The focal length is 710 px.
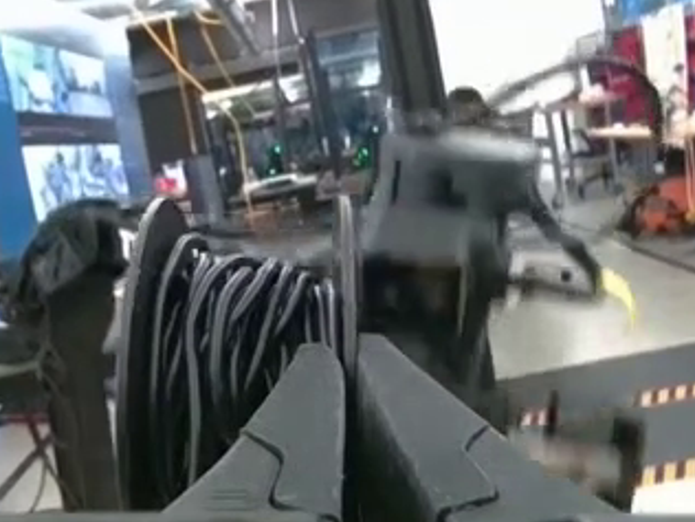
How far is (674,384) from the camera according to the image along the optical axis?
2.61m

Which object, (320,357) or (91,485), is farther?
(91,485)

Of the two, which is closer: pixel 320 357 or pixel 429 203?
pixel 320 357

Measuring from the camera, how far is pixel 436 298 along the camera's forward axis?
294 mm

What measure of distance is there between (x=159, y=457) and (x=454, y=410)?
2.47 inches

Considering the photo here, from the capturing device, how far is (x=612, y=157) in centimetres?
532.2

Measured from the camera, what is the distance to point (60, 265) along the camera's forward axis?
491 mm

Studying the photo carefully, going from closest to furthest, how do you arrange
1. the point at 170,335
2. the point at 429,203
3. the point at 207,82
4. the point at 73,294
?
the point at 170,335, the point at 429,203, the point at 73,294, the point at 207,82

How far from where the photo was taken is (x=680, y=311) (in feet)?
10.94

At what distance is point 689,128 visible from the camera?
13.927ft

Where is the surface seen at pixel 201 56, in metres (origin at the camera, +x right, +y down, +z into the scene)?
(-1.043, -1.448, 4.947)

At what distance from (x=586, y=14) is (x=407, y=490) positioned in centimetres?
581.5

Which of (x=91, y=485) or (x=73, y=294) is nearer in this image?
(x=73, y=294)

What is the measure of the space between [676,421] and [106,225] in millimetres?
2278

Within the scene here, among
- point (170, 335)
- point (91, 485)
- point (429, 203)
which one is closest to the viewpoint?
point (170, 335)

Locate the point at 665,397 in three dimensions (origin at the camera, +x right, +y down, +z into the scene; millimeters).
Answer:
(1071, 462, 2524)

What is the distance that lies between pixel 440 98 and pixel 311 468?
0.52 m

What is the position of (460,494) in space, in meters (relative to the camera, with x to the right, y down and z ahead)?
(0.010, 0.020, 0.064)

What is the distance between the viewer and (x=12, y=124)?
960 millimetres

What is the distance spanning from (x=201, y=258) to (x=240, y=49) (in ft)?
16.84

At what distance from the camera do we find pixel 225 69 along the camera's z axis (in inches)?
195.46

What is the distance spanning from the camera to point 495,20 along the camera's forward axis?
526.4 centimetres

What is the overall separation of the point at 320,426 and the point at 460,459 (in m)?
0.01
